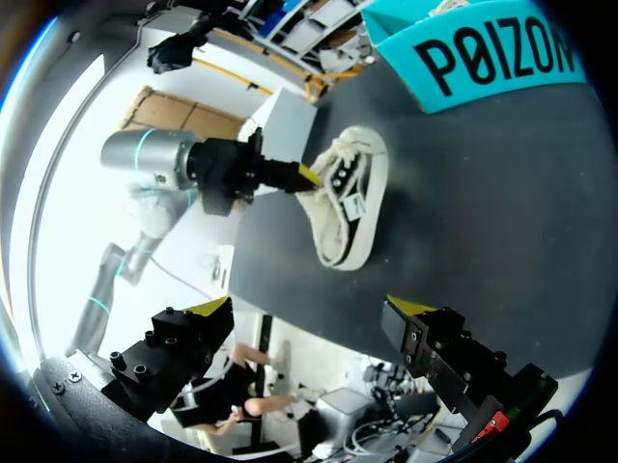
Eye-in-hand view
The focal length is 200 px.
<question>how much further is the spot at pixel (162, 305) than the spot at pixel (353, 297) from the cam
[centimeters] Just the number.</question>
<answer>93.7</answer>
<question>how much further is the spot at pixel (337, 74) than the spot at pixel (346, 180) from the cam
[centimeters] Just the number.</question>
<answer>135.5</answer>
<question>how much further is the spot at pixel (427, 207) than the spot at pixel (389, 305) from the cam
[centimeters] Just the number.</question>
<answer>14.9</answer>
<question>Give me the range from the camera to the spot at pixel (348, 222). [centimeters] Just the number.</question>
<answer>28.5</answer>
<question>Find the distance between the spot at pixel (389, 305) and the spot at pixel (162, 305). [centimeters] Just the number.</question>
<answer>176.0</answer>
